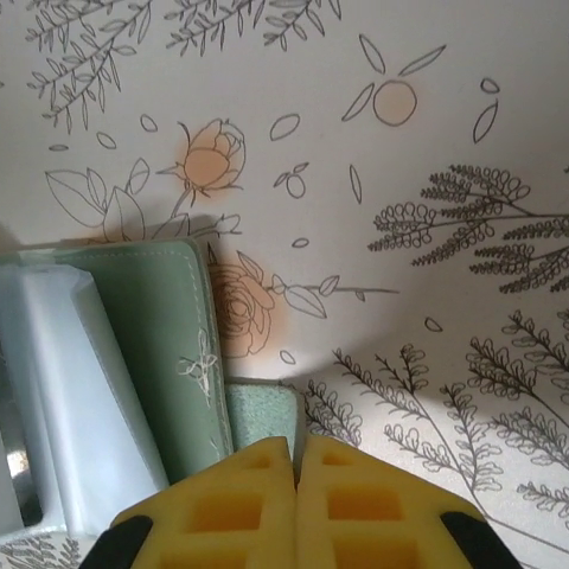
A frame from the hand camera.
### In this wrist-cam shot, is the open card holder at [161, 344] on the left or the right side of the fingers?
Left.

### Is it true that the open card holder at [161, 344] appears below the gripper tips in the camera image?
No.

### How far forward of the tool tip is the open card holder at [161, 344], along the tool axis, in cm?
4.0 cm.

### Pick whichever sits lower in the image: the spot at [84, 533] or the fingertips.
The spot at [84, 533].

